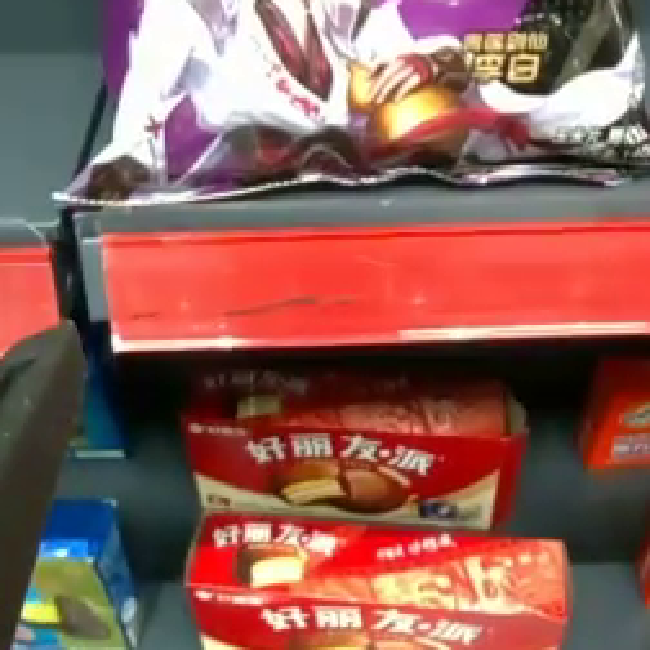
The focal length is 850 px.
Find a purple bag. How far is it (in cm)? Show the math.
Location: (370, 47)
Edge pixels: (108, 61), (639, 45)
Span in pixels = sqrt((639 - 108)^2 + (61 - 45)^2) = 531 px
Actual span ≈ 16.9 cm
Distance = focal length * actual span / span in pixels = 850 * 16.9 / 531 = 27.1 cm
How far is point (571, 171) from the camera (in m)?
0.295
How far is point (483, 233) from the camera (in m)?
0.292
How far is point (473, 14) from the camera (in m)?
0.255
